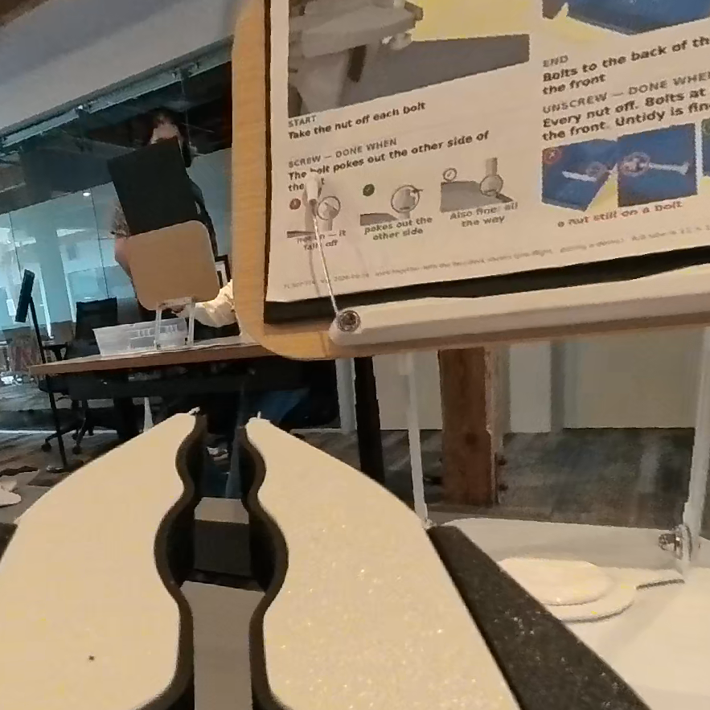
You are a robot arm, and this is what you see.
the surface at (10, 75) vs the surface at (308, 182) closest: the surface at (308, 182)
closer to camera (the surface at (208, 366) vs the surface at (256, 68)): the surface at (256, 68)
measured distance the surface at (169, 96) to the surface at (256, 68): 4.53 metres
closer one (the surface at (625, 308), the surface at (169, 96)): the surface at (625, 308)
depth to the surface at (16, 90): 4.71 metres
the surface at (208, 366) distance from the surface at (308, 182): 1.67 metres
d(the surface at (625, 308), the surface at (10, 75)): 5.49 metres
